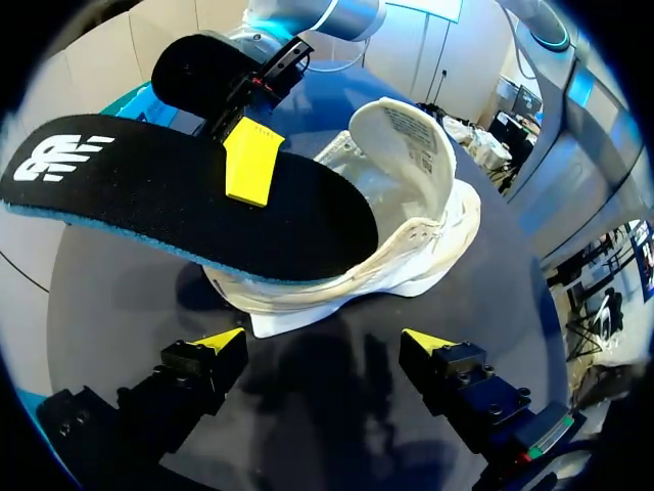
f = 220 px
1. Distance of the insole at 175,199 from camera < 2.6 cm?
no
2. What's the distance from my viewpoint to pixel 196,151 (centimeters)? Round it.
8 cm, roughly.
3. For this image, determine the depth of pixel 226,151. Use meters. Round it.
Its depth is about 0.09 m.
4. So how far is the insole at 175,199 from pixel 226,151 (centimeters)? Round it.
4 cm
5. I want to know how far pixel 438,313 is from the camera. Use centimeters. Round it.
I'd estimate 20 cm.
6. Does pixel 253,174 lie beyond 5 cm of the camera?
yes
